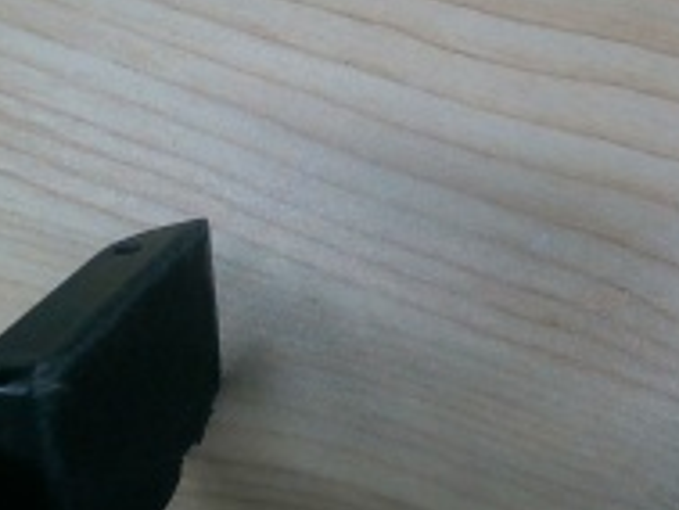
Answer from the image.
Input: Which is more close to camera, the surface at x=26, y=224 or the surface at x=626, y=468?
Output: the surface at x=626, y=468
Input: Out of the surface at x=659, y=271 and the surface at x=533, y=5, which is closer in?
Output: the surface at x=659, y=271
Input: Which one is closer up, the surface at x=626, y=447 or the surface at x=134, y=228?
Output: the surface at x=626, y=447
Input: what is distance between the surface at x=659, y=271 and the surface at x=626, y=447
Output: 1.0 inches
Input: How far off is the surface at x=44, y=242 from whoever took this picture?
Output: 4.7 inches
